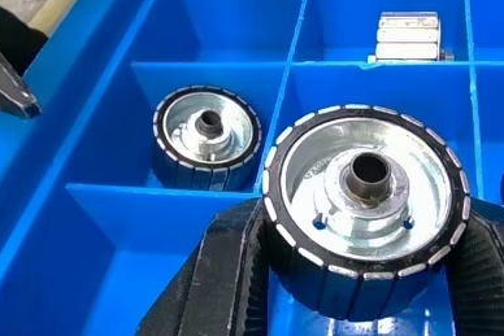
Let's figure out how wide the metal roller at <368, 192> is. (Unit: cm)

3.4

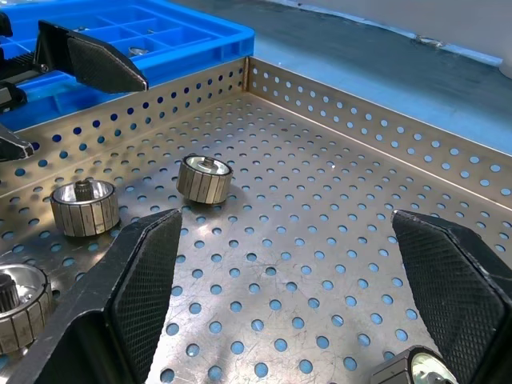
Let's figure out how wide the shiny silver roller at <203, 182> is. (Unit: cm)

3.4

